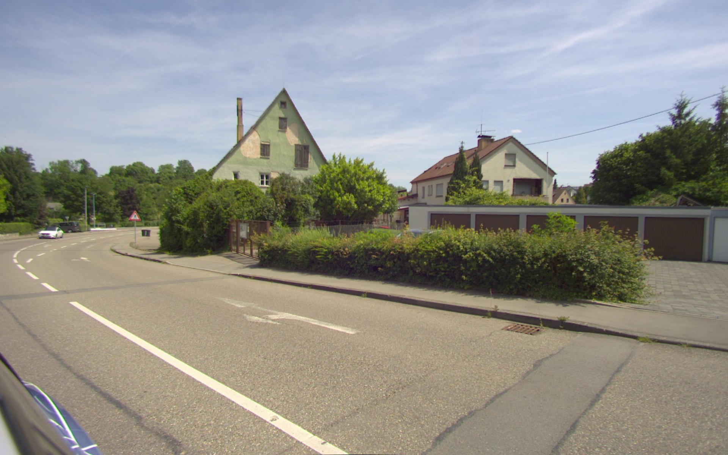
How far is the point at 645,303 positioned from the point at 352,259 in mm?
6759

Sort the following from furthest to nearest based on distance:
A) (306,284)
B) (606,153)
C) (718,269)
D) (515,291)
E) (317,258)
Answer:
(606,153), (718,269), (317,258), (306,284), (515,291)

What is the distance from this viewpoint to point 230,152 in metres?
30.0

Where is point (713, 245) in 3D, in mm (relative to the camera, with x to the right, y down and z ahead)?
(16444, 860, 17540)

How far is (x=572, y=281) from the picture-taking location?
733 centimetres

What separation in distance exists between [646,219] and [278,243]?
17.6m

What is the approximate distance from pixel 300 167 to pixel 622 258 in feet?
91.4

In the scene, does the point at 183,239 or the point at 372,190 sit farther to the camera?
the point at 372,190

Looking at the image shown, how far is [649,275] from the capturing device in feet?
23.7

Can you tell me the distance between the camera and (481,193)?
86.5 feet

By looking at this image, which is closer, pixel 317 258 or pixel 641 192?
pixel 317 258

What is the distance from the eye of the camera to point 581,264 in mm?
6730

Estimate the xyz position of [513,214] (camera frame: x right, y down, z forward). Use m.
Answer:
(8.52, -0.64, 20.79)

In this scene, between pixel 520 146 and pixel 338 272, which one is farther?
pixel 520 146

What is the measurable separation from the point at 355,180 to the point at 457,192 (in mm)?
7744

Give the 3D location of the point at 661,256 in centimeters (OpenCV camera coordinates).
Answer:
(577, 56, 720)

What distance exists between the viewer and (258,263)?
1470cm

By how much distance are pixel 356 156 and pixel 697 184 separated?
20.5m

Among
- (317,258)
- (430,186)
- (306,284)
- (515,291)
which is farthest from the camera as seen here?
(430,186)

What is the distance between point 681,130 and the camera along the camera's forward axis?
22452mm

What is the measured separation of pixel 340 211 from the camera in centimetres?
2731

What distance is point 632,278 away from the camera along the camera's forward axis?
7.30 m

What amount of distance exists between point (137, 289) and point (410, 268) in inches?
279
